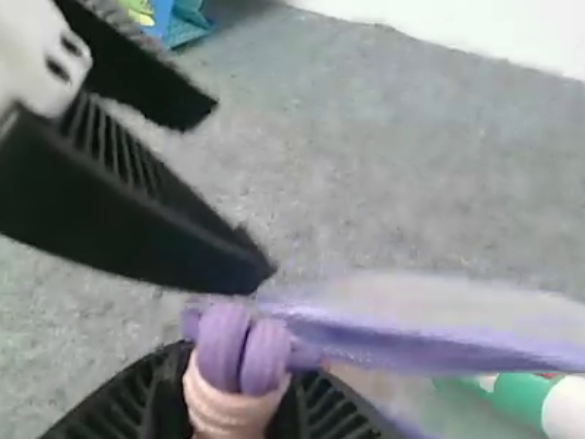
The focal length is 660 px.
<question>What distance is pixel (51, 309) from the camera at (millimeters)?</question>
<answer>Roughly 350 millimeters.</answer>
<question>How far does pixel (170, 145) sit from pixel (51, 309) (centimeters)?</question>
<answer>They're about 15 centimeters apart.</answer>
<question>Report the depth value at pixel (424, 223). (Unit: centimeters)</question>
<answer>Estimated at 39 centimeters.</answer>
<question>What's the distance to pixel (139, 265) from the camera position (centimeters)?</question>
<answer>Somewhere near 12 centimeters.</answer>
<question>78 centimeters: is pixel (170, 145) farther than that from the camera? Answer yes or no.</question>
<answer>No</answer>
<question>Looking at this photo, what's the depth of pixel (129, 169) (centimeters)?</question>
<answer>Somewhere near 12 centimeters.</answer>
